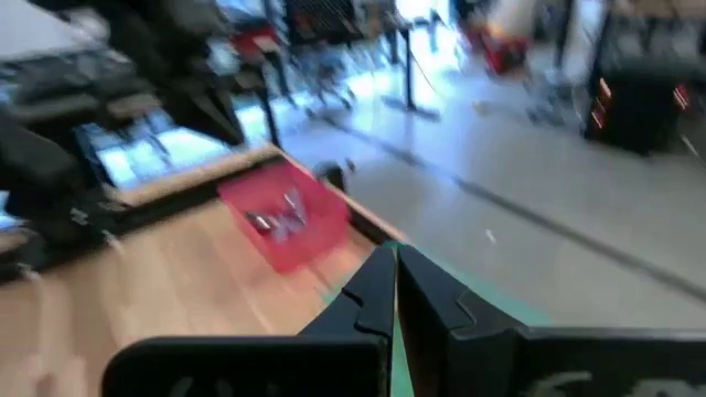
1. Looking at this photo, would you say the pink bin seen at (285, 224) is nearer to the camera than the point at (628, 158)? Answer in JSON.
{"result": true}
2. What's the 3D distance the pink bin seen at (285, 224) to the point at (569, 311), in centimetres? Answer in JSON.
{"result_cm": 131}
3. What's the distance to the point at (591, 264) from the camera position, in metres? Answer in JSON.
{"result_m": 1.58}
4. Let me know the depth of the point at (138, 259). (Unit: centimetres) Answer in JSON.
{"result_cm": 54}
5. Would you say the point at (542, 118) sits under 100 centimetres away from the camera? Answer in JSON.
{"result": false}
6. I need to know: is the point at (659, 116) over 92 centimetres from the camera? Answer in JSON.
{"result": true}
